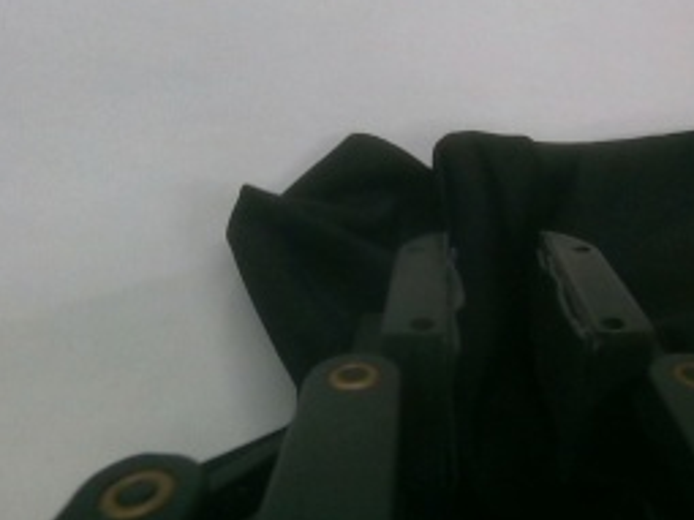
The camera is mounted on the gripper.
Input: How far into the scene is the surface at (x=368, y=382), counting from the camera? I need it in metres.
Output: 0.067 metres
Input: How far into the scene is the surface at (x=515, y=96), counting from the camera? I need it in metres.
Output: 0.139 metres
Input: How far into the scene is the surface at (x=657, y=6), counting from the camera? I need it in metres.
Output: 0.161 metres
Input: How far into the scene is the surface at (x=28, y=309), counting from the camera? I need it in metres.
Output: 0.103 metres
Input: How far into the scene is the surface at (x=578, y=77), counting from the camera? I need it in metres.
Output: 0.145 metres
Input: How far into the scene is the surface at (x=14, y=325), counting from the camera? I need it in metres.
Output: 0.102 metres
